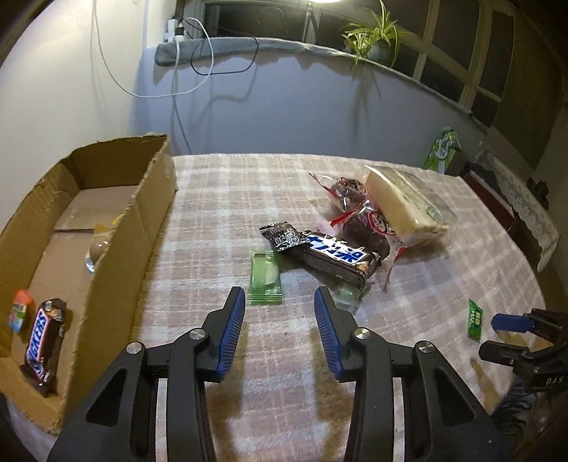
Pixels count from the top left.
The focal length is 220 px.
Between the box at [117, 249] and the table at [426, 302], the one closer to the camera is the box.
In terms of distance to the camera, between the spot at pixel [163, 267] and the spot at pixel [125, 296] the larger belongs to the spot at pixel [163, 267].
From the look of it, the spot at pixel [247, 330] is 0.127 m from the camera.
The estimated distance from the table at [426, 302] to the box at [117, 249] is 0.229 m.
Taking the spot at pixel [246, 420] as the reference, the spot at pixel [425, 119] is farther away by 0.513 m.
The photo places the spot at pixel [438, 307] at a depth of 0.149 m.
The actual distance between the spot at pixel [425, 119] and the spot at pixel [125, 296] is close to 0.939 m.
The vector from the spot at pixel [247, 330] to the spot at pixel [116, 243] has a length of 0.093 m.
